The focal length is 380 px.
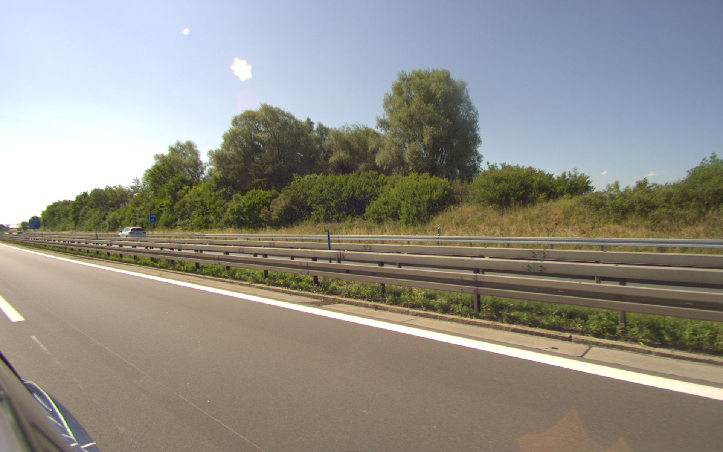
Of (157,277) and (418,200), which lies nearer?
(157,277)

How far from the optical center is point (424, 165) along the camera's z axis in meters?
44.7

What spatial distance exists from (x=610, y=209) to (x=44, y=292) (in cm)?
2494

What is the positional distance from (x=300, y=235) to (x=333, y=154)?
2503cm

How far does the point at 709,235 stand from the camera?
16.6m

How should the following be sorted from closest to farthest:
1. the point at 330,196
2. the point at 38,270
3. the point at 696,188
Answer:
the point at 38,270
the point at 696,188
the point at 330,196

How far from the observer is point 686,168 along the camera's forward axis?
21.9 meters

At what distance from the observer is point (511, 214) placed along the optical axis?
24879mm

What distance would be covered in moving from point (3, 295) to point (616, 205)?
25532mm

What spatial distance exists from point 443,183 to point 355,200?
9.08 m

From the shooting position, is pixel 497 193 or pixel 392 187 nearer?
pixel 497 193

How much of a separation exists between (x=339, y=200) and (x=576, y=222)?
20358 millimetres

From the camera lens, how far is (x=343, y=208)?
35.8m

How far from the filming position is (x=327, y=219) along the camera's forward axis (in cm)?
3735

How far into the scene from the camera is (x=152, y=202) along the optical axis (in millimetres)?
69350

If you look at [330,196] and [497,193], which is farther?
[330,196]

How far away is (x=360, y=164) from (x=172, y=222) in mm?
30952

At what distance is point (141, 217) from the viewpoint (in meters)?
71.6

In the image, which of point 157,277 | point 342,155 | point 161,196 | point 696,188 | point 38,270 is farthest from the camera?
point 161,196

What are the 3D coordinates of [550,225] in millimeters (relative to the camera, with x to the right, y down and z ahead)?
(11596, 27, 22428)

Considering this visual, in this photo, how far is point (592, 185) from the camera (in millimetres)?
26013

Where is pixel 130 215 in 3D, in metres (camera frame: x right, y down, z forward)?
(-43.66, -1.71, 72.86)

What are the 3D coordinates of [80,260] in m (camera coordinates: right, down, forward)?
(-14.03, 1.79, 19.10)
